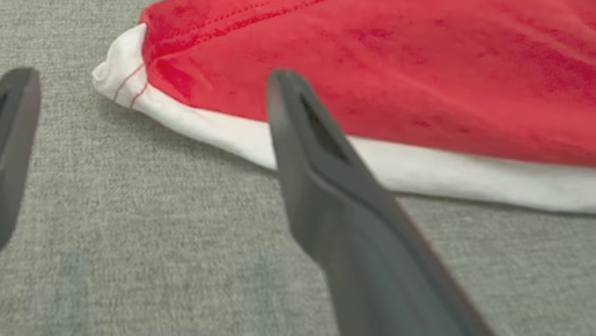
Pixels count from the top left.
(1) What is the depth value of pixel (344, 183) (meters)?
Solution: 0.084 meters
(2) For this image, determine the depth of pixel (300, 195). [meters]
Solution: 0.089 meters
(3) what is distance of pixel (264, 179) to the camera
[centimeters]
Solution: 16.5 centimeters
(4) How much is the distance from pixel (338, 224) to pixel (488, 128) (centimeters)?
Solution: 10.3 centimeters
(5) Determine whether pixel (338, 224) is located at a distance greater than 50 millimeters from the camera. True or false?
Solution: true
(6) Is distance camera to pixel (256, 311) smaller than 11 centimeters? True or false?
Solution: false
